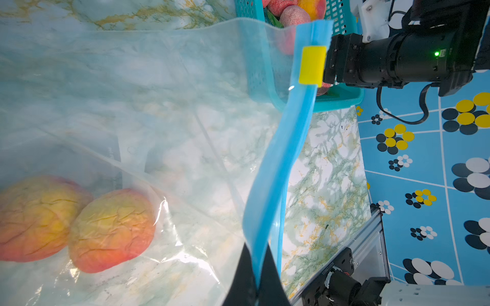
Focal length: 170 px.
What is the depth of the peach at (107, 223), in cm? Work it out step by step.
True size ≈ 7.1 cm
Opposite edges: (97, 198), (123, 262)
Size in pixels = √((123 − 97)² + (262 − 198)²) = 69 px
Depth = focal length × true size ÷ size in pixels = 170 × 7.1 ÷ 69 = 17.5 cm
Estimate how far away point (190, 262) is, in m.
0.266
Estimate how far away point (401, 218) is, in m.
0.575
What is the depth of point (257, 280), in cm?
6.4
